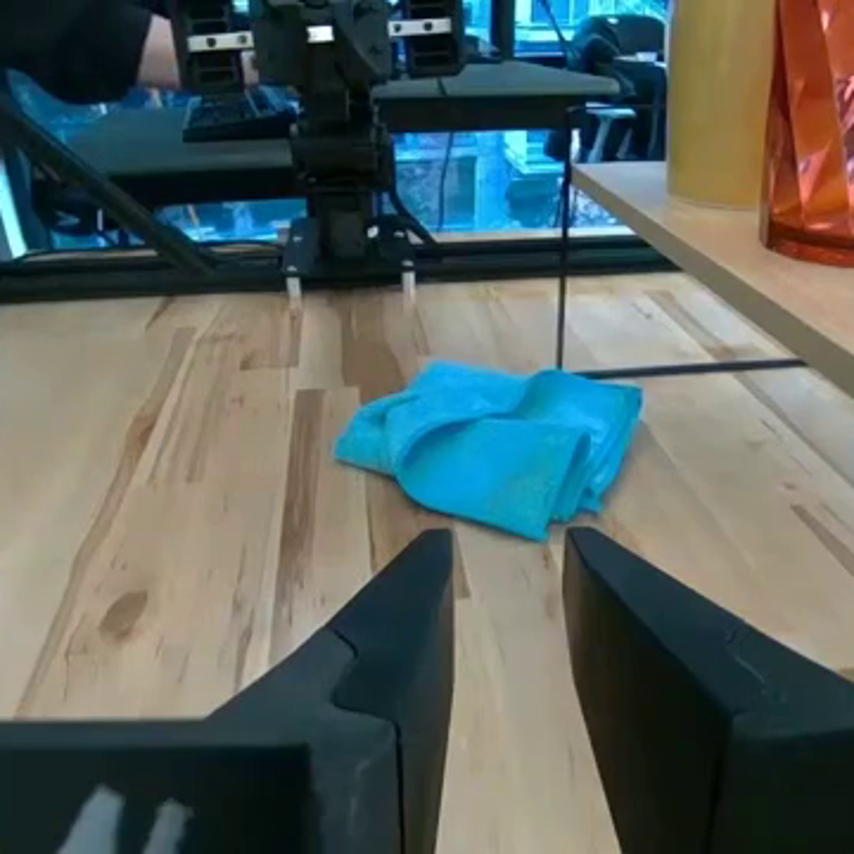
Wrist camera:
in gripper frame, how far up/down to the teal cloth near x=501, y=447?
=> 0.098 m down.
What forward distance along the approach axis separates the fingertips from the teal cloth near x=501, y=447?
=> About 0.288 m.
